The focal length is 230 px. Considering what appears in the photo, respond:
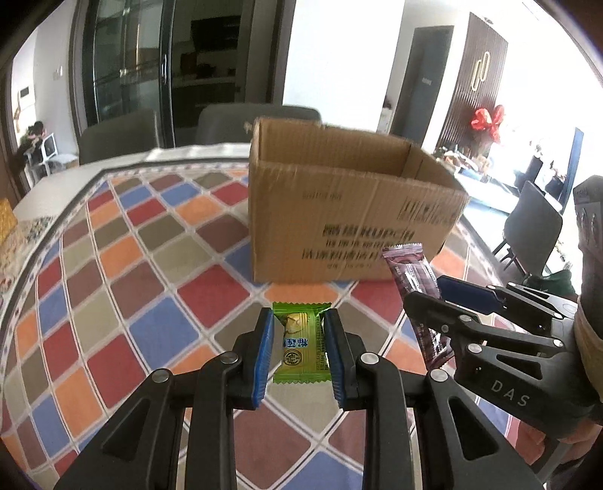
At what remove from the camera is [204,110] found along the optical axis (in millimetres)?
536

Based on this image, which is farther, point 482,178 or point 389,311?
point 482,178

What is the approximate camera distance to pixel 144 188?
0.394 metres

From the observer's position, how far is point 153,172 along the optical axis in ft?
1.450

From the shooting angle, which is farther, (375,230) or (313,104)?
(313,104)

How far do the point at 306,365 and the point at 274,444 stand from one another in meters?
0.122

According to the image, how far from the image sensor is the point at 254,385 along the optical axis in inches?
2.69

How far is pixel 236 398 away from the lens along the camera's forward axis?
0.064 meters

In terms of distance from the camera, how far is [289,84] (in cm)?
102.3

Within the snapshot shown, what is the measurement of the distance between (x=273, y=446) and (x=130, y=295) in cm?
23.5

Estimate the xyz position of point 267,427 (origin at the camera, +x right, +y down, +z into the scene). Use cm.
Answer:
(-2.8, 15.2, 16.3)

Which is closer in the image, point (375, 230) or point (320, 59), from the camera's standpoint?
point (375, 230)

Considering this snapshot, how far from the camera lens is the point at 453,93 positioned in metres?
1.526

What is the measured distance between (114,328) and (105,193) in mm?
361

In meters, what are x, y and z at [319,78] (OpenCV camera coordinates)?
(0.113, -0.988, 1.006)

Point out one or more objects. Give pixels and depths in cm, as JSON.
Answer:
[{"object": "small green snack packet", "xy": [302, 343], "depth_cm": 11.1}, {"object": "open cardboard box", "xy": [339, 211], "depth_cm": 19.9}]

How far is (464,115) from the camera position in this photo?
1673mm

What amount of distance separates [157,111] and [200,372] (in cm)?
166.5
